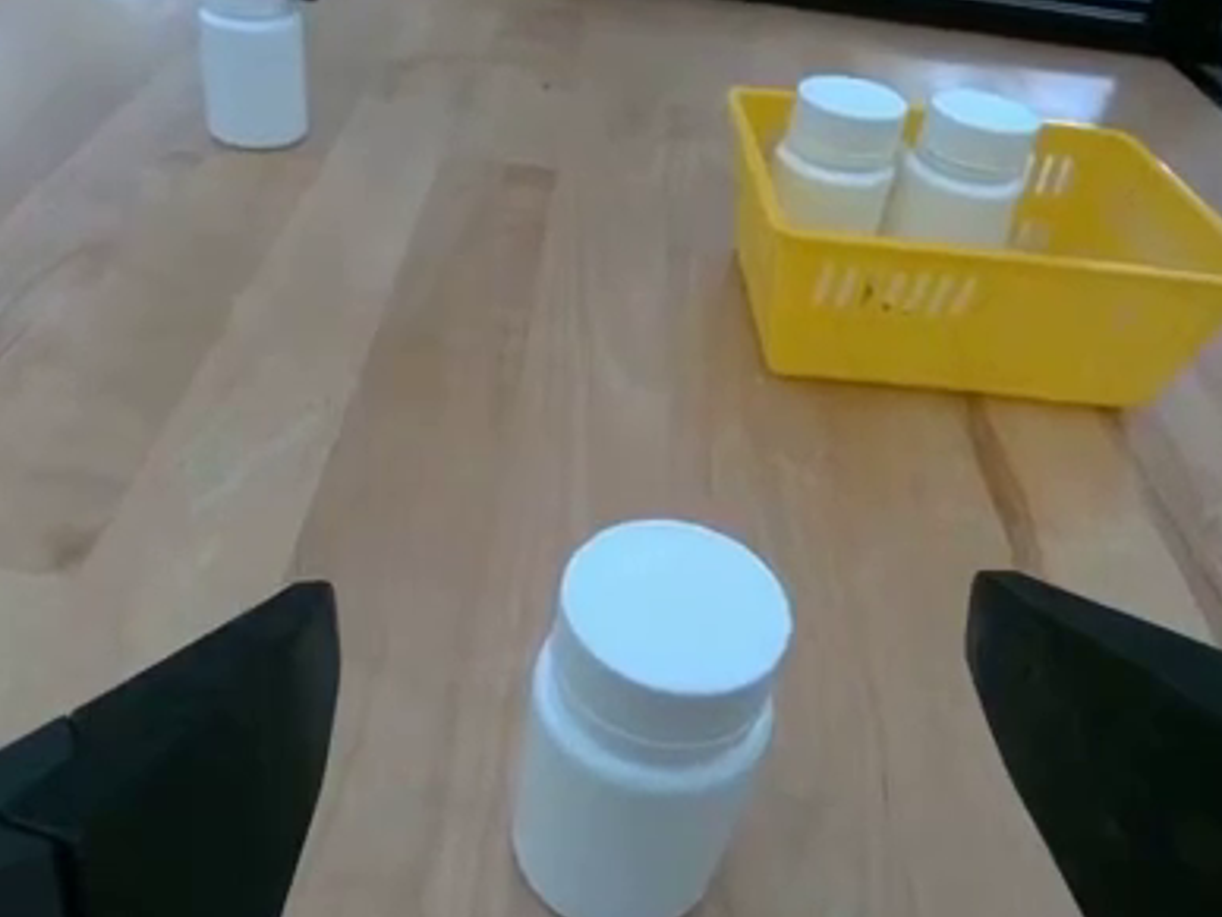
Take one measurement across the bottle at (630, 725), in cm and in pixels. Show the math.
True span ≈ 3.7 cm
Edges: (529, 705), (764, 752)
Apparent span = √((764 − 529)² + (752 − 705)²) = 240 px
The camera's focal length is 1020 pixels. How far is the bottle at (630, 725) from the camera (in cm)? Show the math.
Depth = focal length × true span ÷ apparent span = 1020 × 3.7 ÷ 240 = 15.7 cm
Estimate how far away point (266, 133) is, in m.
0.397
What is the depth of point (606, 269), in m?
0.358
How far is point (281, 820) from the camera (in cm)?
8.9
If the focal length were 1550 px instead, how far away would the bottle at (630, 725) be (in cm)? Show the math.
Depth = focal length × true span ÷ apparent span = 1550 × 3.7 ÷ 240 = 23.9 cm
